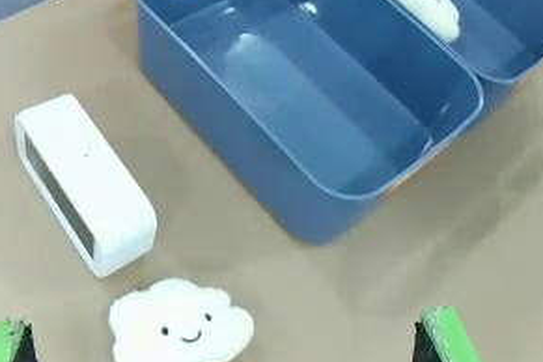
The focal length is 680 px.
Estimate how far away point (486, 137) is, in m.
0.653
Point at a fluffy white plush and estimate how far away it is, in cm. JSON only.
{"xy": [180, 327], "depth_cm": 45.1}
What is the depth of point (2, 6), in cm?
181.8
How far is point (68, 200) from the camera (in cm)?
51.1
